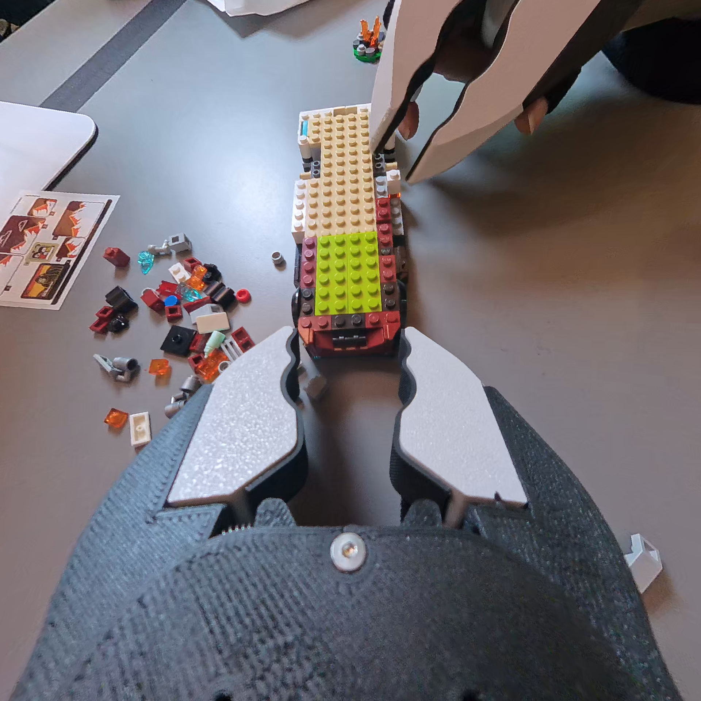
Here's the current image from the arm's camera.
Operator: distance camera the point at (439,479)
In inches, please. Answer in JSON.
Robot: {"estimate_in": 2.6}
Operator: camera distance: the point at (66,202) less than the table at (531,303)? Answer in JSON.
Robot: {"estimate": false}
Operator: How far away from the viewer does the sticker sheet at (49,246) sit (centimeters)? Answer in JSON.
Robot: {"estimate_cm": 20.8}
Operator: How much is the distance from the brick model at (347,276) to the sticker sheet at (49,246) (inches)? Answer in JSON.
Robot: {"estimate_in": 8.8}
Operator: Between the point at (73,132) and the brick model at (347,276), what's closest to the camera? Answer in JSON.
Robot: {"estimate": "brick model at (347,276)"}
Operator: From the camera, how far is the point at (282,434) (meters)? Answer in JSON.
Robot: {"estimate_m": 0.075}
